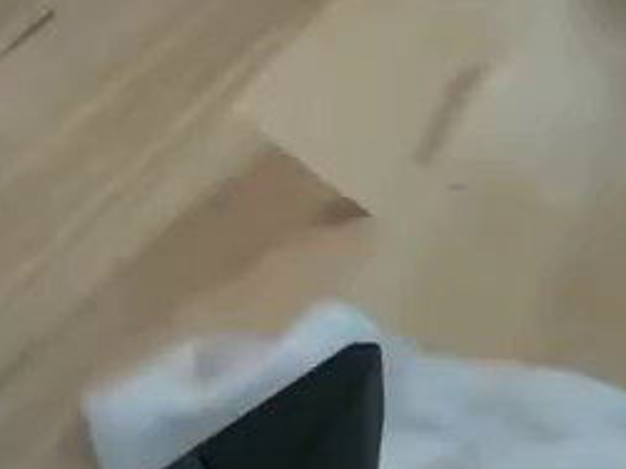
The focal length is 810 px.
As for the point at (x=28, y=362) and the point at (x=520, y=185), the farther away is the point at (x=520, y=185).
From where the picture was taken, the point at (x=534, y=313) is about 19.3 cm away.
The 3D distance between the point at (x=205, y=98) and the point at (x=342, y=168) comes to 3.4 cm.
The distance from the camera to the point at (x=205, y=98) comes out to 18.7 cm.
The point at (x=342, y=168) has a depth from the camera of 19.2 cm.
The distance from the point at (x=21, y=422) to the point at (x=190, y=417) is 2.7 cm.
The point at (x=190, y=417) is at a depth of 15.0 cm.
